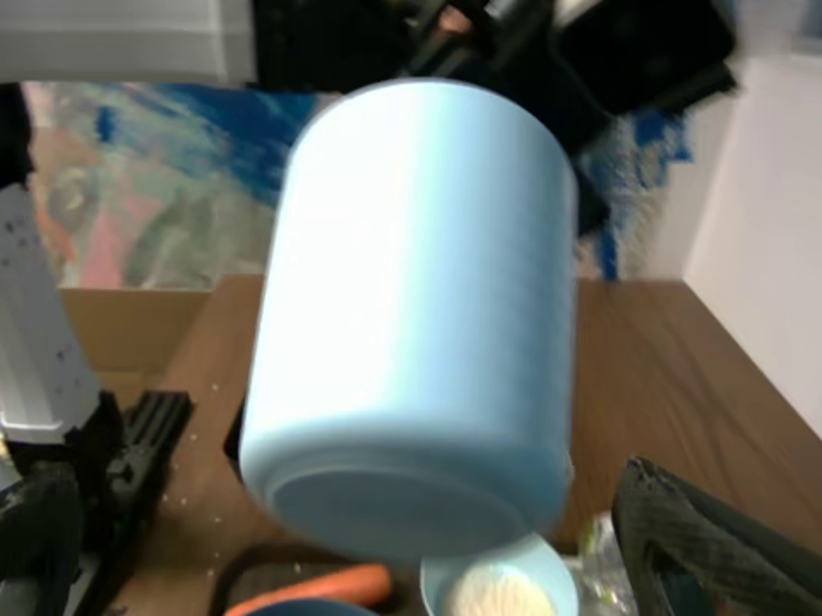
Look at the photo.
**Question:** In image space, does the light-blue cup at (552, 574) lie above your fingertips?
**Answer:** no

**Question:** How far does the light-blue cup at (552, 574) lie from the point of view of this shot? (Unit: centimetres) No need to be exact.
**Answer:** 46

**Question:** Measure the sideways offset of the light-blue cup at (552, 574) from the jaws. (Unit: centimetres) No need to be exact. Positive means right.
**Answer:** 17

